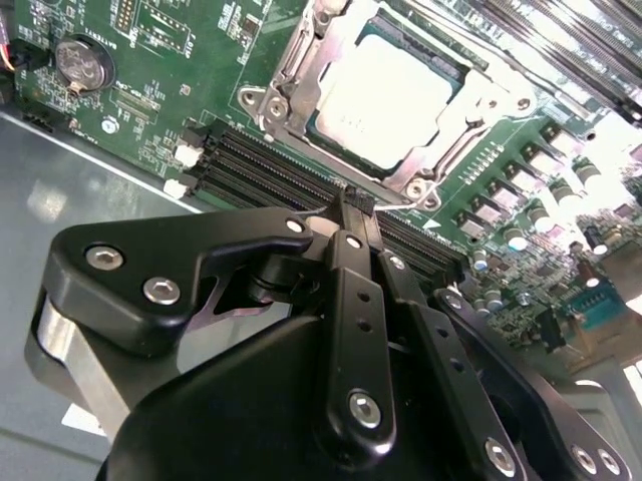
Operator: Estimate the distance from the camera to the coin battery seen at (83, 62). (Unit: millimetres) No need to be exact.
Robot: 160
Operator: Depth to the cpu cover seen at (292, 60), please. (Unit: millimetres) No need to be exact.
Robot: 148
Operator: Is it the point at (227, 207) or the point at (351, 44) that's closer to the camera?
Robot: point at (351, 44)
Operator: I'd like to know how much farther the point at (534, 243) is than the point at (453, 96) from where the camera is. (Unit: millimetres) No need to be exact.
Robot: 46
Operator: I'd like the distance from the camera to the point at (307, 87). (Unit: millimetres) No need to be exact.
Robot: 152
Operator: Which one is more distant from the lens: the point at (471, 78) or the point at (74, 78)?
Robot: point at (74, 78)
